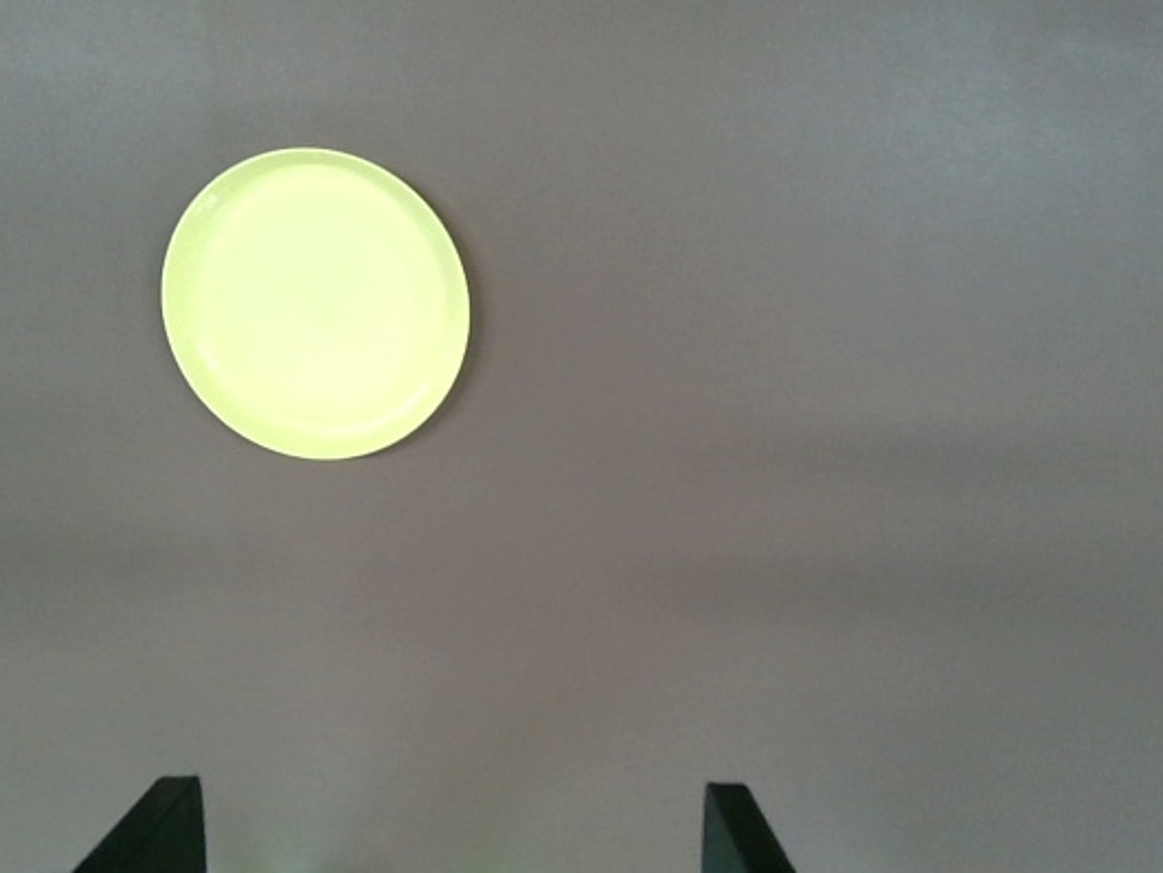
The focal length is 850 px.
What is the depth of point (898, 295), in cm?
52.7
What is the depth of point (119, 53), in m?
0.483
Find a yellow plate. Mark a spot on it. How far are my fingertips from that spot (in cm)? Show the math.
Where the fingertips would meet: pixel (463, 803), depth: about 16.4 cm
Yellow plate: pixel (317, 295), depth: about 52.4 cm
Forward = object depth - fingertip depth = 52.4 - 16.4 = 36.0 cm
Right of the fingertips: about -11.4 cm
Down from the fingertips: about -18.3 cm
Straight-line distance = sqrt(forward^2 + right^2 + down^2) = sqrt(36.0^2 + (-11.4)^2 + (-18.3)^2) = 42.0 cm
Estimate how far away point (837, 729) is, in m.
0.629
